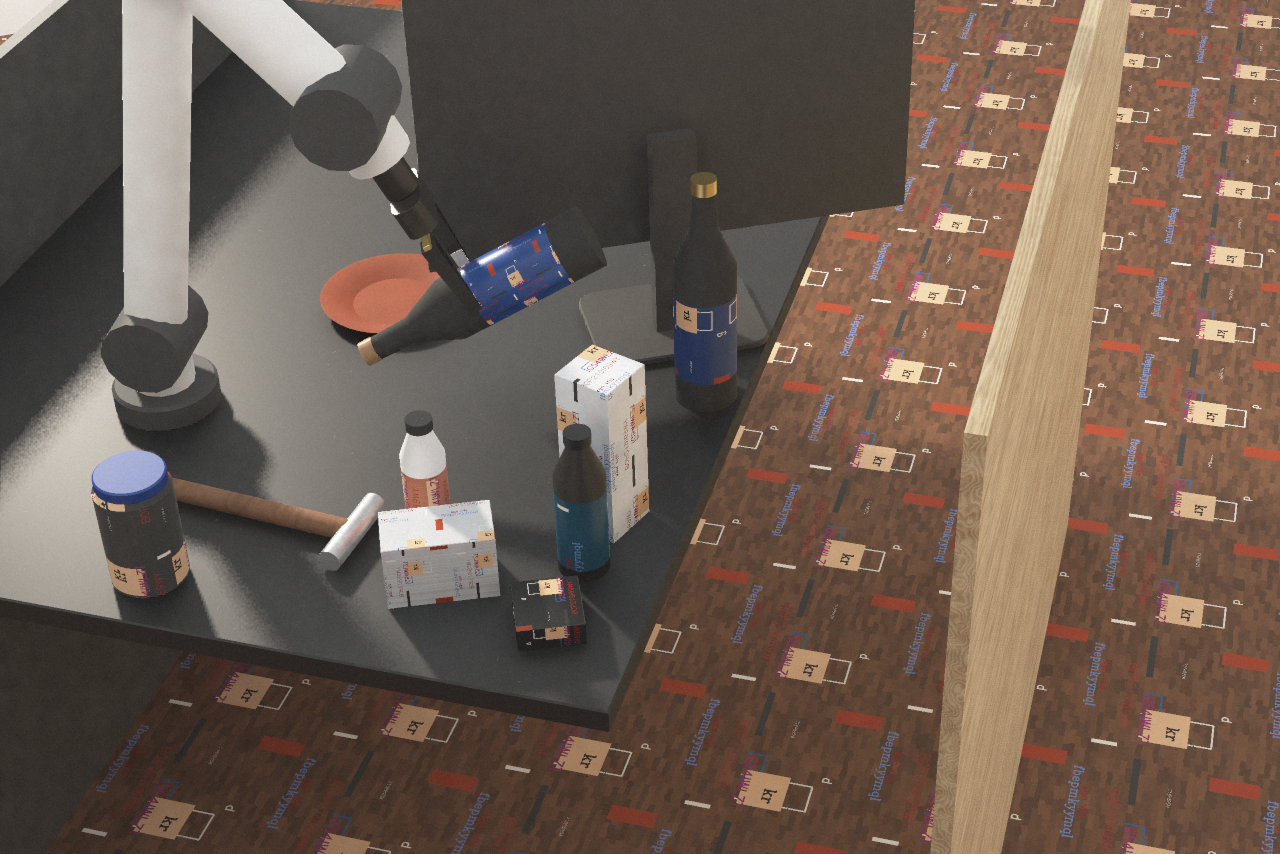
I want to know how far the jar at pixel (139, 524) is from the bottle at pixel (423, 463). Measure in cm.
31 cm
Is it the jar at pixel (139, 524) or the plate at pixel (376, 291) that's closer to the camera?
the jar
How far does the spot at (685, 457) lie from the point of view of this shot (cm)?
245 cm
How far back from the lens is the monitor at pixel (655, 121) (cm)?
250 cm
